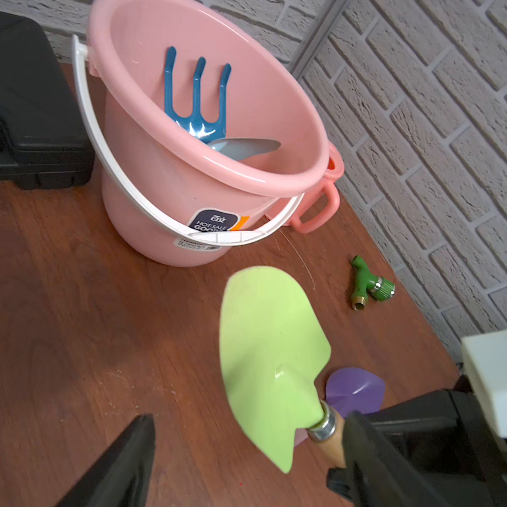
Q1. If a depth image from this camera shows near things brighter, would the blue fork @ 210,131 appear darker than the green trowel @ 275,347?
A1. yes

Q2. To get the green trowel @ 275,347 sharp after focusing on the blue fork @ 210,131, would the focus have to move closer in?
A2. yes

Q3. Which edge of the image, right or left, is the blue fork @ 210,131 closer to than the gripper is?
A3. left

